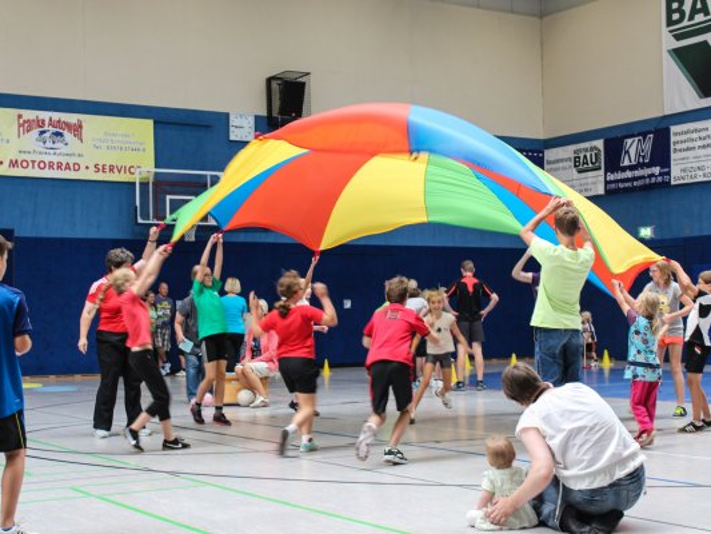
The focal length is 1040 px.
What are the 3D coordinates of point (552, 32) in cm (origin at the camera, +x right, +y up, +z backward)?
(478, 567, -2513)

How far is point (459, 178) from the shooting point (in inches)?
442

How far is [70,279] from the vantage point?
19.8 meters

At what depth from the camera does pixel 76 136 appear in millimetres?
19658

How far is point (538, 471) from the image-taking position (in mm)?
4622

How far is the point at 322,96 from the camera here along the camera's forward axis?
73.0 ft

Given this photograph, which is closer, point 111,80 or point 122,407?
point 122,407

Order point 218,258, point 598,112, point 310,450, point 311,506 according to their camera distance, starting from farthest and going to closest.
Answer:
point 598,112
point 218,258
point 310,450
point 311,506

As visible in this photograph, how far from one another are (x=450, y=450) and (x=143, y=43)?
1431cm

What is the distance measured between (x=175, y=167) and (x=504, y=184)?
38.6 ft

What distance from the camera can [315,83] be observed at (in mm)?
22222

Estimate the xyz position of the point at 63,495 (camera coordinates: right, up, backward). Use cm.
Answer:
(-181, -142, -646)

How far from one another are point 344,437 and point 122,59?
42.3 ft

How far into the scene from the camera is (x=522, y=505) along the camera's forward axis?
4841 mm

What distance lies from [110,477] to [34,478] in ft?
1.72

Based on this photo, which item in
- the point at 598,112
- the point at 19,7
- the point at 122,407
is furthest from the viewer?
the point at 598,112

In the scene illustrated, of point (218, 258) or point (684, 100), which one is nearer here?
point (218, 258)

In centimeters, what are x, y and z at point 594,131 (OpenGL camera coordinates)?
(549, 312, -2387)

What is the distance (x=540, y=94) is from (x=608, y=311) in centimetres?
558

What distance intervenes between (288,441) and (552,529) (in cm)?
356

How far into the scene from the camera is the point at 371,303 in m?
23.1

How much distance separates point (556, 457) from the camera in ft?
16.2

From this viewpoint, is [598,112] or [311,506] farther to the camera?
[598,112]
